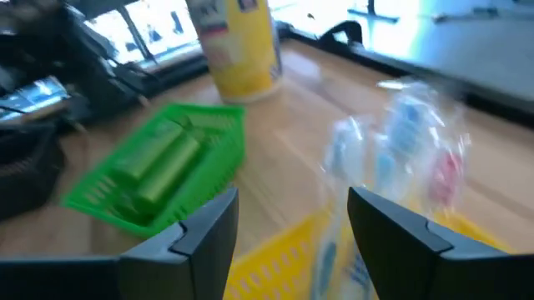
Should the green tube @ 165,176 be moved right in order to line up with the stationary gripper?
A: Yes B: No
A
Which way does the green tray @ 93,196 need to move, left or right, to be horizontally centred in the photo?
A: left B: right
B
